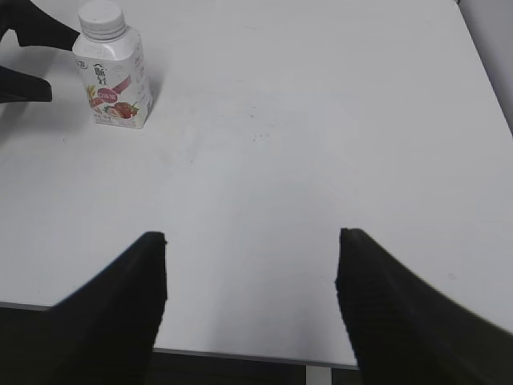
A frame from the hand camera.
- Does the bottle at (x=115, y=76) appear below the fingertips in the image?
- no
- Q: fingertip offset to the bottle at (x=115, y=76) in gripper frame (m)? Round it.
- 0.13 m left, 0.00 m up, 0.30 m forward
